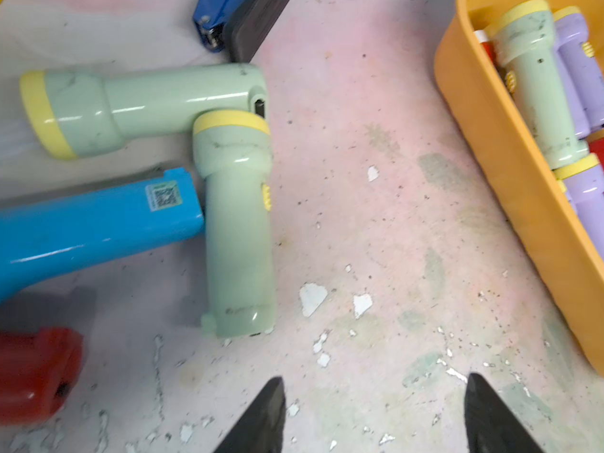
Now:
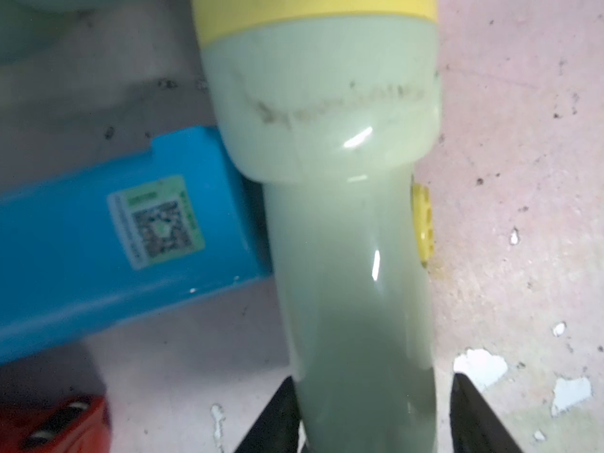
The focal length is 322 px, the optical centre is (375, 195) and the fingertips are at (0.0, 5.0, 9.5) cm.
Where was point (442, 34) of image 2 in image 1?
[275, 150]
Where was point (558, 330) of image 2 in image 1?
[348, 269]
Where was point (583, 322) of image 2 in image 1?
[358, 264]
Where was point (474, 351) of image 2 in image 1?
[308, 284]
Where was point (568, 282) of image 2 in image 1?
[346, 245]
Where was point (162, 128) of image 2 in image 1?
[168, 168]
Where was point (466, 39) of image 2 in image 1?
[285, 153]
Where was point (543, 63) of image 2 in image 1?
[316, 160]
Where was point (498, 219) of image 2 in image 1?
[309, 218]
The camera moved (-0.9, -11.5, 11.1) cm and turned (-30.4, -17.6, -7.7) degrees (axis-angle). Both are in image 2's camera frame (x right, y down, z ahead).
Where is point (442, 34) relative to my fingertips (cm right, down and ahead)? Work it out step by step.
In image 1: (275, 150)
Lens distortion: small
Corrected for the turn = (275, 150) rotated by (30.4, 17.6, 7.7) degrees = (389, -63)
Parallax in y = -63 - 34 = -97 px
Pixels from centre = -63 - 195 = -258 px
Depth = (focal length * move down - pixels from centre * move ahead) / parallax = (322 * (-11.5) - (-258) * 11.1) / (-97) = (-3703 - (-2863.8)) / (-97) = -839.2 / (-97) = 8.7 cm
Right of the camera: about 1.8 cm
Down from the camera: about -4.1 cm
Offset = (right, down, depth) - fingertips = (1.8, -4.1, 8.7) - (0.0, 5.0, 9.5) = (1.8, -9.1, -0.8) cm
Would the fingertips close on that exact spot? no
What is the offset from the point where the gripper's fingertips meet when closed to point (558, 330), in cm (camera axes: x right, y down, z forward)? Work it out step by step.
In image 1: (348, 269)
Lens distortion: small
Corrected for the turn = (348, 269) rotated by (30.4, 17.6, 7.7) degrees = (453, 95)
Parallax in y = 95 - 330 = -235 px
Pixels from centre = 95 - 195 = -100 px
Depth = (focal length * move down - pixels from centre * move ahead) / parallax = (322 * (-11.5) - (-100) * 11.1) / (-235) = (-3703 - (-1110)) / (-235) = -2593 / (-235) = 11.0 cm
Right of the camera: about 6.3 cm
Down from the camera: about 4.3 cm
Offset = (right, down, depth) - fingertips = (6.3, 4.3, 11.0) - (0.0, 5.0, 9.5) = (6.3, -0.7, 1.5) cm
Would the fingertips close on that exact spot? no
